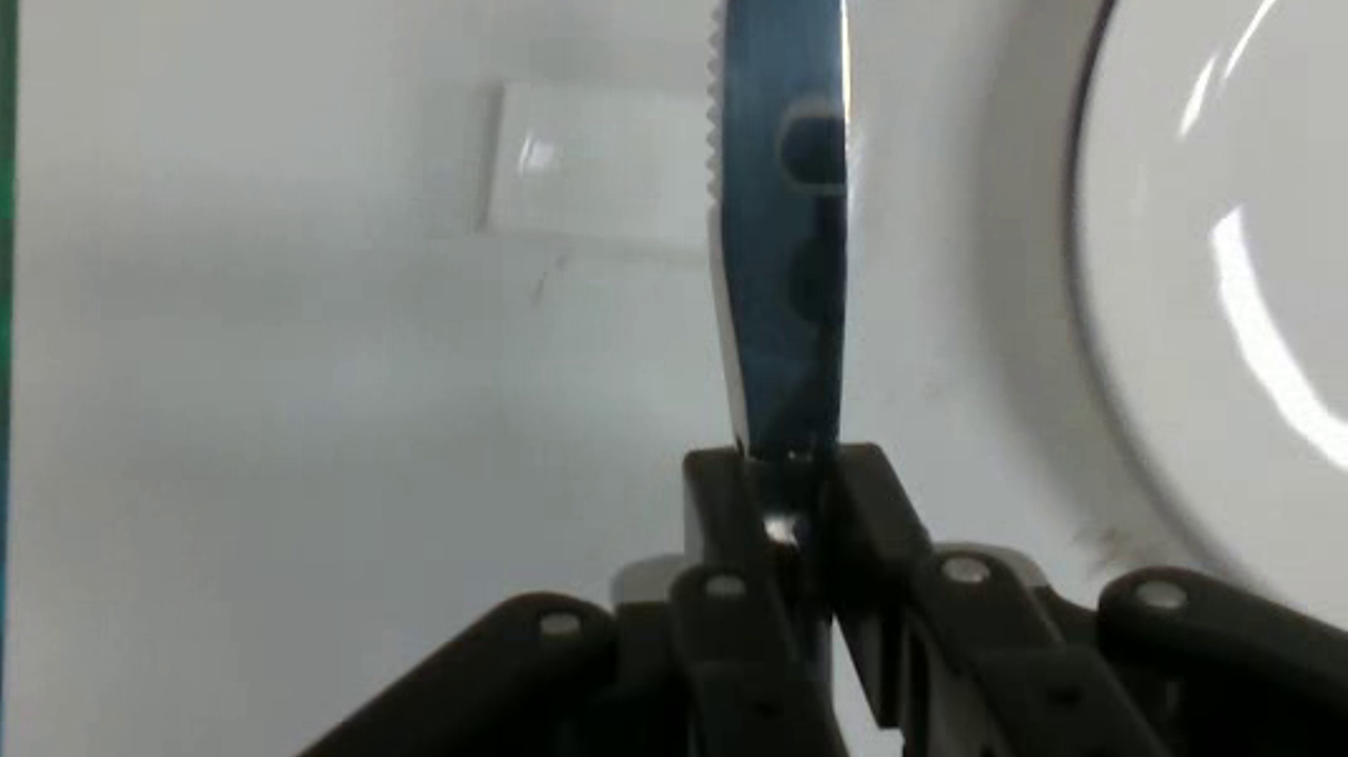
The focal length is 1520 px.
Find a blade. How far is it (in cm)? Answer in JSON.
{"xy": [780, 44], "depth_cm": 17.5}
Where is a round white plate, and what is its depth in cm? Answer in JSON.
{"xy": [1210, 152], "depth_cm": 27.8}
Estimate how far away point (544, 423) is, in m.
0.321
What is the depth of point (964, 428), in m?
0.306
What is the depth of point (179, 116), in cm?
33.0
